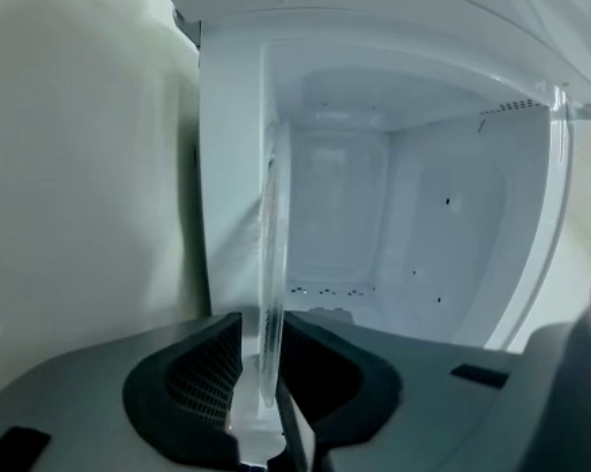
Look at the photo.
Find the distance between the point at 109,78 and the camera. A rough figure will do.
5cm
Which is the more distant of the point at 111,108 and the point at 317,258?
the point at 317,258
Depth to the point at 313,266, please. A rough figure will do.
33cm
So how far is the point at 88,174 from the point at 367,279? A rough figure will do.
34cm
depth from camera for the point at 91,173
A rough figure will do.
6cm
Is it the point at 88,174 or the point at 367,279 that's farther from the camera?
the point at 367,279
